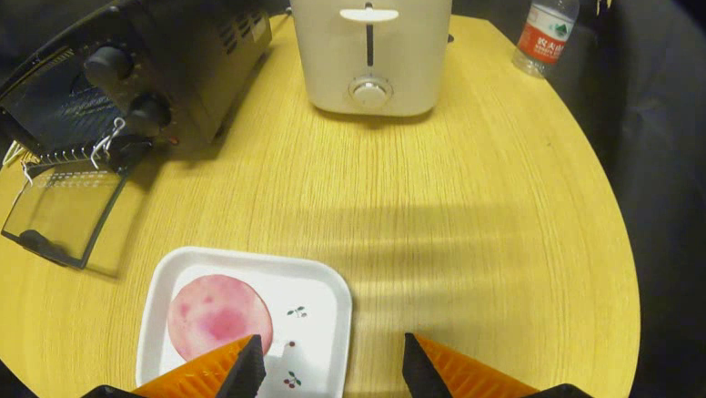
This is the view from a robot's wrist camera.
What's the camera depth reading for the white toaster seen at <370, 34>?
190 millimetres
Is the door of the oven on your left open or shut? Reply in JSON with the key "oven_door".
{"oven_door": "open"}
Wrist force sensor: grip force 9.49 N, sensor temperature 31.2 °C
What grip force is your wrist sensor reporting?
9.49 N
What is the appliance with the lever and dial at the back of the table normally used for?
It is normally used for toasting slices of bread.
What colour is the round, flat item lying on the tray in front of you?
The round, flat item is pink.
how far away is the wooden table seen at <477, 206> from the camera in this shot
221 millimetres
